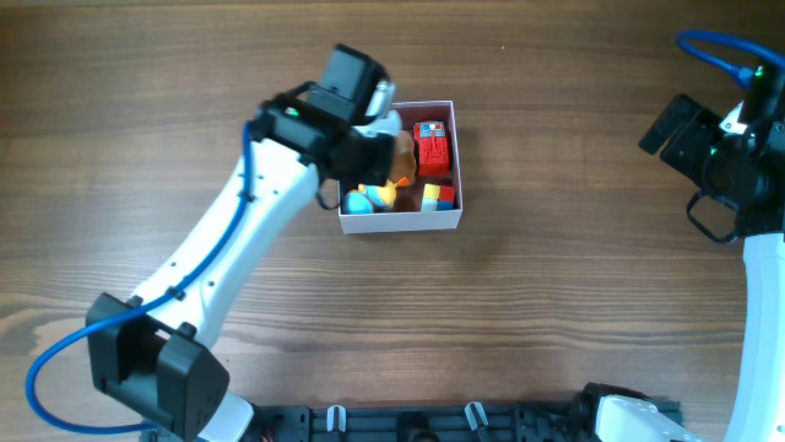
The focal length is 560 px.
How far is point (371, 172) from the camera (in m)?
0.674
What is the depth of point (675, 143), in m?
0.572
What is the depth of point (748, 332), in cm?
42.4
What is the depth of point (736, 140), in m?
0.512
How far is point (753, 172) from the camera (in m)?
0.412
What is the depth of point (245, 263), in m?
0.464
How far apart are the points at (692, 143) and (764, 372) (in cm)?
25.8
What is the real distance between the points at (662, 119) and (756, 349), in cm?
26.8
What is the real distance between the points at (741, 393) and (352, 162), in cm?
41.6
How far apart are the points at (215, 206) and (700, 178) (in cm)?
46.6
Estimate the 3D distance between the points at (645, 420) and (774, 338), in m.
0.227
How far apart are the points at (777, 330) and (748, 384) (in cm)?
4.8
